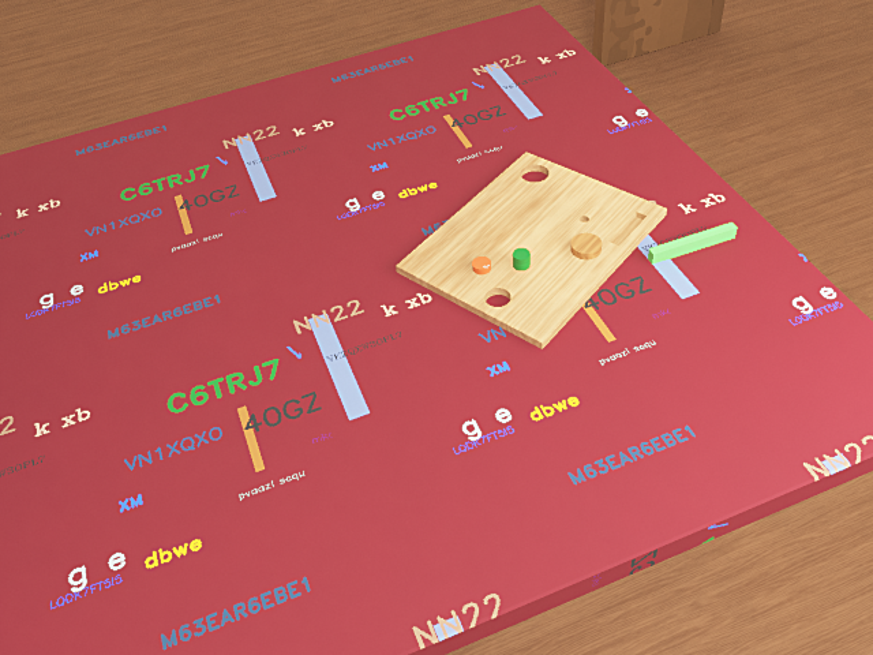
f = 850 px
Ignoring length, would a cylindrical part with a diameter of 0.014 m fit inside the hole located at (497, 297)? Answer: Yes.
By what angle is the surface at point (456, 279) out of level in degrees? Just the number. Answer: 0
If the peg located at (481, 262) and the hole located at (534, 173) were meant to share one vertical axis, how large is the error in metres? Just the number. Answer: 0.151
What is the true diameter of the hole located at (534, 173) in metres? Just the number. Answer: 0.030
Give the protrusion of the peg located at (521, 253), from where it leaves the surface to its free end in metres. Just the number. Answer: 0.015
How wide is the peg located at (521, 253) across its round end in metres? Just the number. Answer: 0.017
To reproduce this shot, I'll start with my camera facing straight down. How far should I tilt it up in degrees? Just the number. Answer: 42
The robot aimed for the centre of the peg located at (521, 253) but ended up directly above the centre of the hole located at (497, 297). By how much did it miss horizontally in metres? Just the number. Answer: 0.048
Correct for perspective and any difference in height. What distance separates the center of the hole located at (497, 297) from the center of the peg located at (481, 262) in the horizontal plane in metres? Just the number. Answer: 0.042
